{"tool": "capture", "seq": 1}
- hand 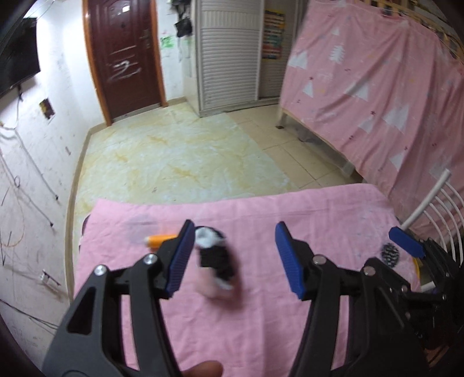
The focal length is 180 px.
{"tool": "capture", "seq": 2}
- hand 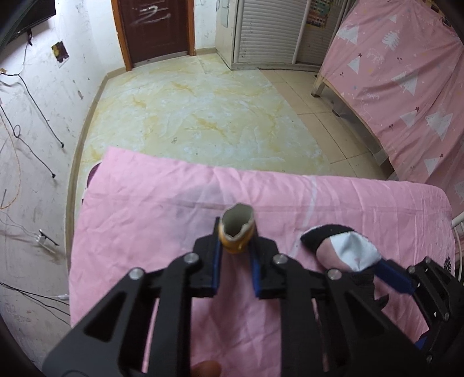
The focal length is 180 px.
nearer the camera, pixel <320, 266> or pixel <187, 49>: pixel <320, 266>
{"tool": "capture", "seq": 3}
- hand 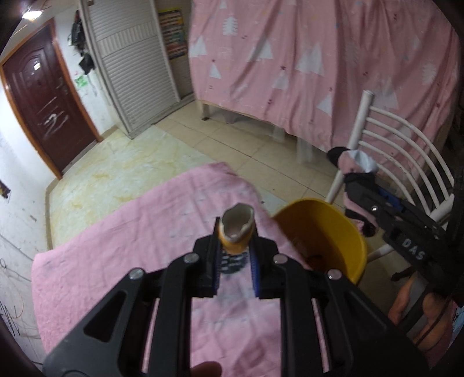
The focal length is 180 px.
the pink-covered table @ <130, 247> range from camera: 0.22 m
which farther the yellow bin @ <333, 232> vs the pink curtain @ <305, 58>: the pink curtain
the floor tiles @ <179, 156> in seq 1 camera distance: 1.49 m
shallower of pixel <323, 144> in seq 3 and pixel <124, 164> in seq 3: pixel <323, 144> in seq 3
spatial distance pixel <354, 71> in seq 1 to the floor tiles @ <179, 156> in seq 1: 1.59 m
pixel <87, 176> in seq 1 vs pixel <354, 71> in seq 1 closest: pixel <354, 71> in seq 1
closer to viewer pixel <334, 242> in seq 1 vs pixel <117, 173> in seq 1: pixel <334, 242> in seq 1
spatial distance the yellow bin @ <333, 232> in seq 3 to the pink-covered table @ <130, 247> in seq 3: 0.43 m
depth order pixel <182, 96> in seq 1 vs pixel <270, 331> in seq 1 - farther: pixel <182, 96> in seq 1
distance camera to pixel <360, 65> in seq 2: 0.89 m
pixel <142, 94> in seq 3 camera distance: 1.60 m
